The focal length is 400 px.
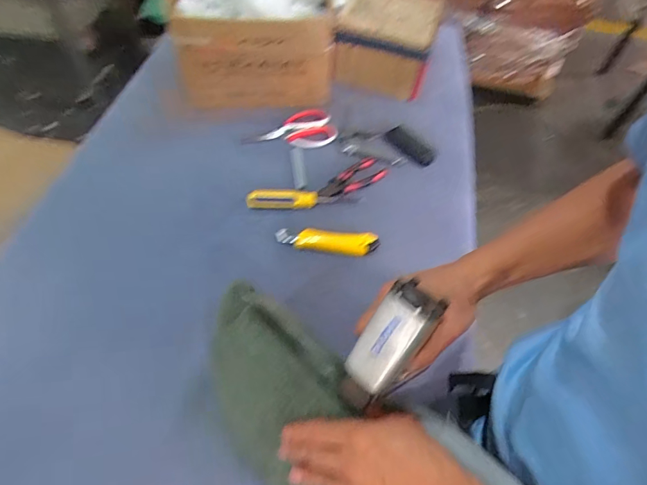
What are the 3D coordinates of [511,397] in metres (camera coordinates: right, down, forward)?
(0.186, 0.153, 0.392)

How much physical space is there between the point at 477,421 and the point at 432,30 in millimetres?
748

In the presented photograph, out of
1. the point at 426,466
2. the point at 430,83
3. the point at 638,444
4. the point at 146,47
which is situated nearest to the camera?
the point at 638,444

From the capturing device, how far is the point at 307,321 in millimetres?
622

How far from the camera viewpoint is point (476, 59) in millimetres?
1781

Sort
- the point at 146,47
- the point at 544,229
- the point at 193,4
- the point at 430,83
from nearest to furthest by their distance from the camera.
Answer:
the point at 544,229 < the point at 193,4 < the point at 430,83 < the point at 146,47

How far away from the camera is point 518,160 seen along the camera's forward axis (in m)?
1.88

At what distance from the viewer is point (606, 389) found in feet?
0.81

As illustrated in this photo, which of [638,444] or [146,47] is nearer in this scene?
[638,444]

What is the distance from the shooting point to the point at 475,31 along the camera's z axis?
5.442 ft

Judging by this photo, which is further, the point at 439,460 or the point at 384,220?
the point at 384,220

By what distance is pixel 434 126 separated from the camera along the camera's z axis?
1039 millimetres

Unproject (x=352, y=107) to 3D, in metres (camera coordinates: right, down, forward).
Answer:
(0.060, -0.279, 0.819)

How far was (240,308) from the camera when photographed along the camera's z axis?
16.78 inches

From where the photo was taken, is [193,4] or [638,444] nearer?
[638,444]

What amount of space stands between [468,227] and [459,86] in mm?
484

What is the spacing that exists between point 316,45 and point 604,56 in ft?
6.98

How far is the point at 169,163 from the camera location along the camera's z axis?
71.3cm

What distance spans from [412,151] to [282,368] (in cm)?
55.3

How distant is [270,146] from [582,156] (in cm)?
181.2

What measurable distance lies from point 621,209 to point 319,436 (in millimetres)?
347

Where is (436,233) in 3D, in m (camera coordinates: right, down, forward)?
(0.214, -0.018, 0.750)

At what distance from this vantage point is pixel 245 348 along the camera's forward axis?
421 mm
